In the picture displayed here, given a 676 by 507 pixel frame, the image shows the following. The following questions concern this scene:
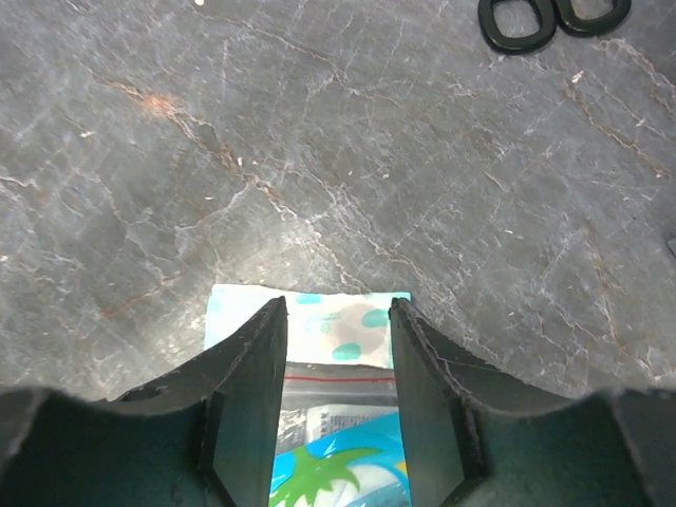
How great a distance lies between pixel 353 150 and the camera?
20.3 cm

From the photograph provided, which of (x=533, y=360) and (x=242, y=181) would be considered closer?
(x=533, y=360)

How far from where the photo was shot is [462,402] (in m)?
0.066

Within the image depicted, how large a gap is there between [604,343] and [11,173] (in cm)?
28.2

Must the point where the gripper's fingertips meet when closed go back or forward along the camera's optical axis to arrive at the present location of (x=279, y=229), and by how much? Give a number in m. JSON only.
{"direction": "forward", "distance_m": 0.054}

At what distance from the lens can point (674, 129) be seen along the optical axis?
187 mm

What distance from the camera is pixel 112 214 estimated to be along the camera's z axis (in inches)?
8.46

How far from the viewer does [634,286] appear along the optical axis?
0.598 feet

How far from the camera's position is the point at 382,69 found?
0.675ft

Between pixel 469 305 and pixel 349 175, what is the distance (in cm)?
7.6

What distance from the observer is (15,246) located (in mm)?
220

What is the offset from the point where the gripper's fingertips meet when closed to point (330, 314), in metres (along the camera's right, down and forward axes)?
(-0.004, 0.009, 0.047)

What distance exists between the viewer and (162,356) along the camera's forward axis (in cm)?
20.4

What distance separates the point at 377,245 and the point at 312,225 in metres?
0.030

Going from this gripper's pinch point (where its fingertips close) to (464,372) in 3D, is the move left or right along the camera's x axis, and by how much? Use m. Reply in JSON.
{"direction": "right", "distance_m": 0.024}

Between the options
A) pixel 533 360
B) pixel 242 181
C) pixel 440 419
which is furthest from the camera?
pixel 242 181

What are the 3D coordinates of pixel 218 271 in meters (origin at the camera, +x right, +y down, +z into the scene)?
(-0.054, 0.008, 0.205)

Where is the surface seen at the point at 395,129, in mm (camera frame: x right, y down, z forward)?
(26, -55, 202)

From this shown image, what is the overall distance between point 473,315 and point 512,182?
0.059 metres

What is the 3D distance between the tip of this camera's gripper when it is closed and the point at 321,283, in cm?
5.0

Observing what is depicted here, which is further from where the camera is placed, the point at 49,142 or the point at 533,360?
the point at 49,142

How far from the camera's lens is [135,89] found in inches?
8.69

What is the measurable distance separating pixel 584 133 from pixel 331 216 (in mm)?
113

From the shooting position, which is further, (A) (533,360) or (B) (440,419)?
(A) (533,360)

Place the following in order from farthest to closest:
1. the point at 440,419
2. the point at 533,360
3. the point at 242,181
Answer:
the point at 242,181, the point at 533,360, the point at 440,419

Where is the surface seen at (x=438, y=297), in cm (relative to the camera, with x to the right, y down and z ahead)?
(4.2, 1.8, 19.2)

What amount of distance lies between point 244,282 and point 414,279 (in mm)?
75
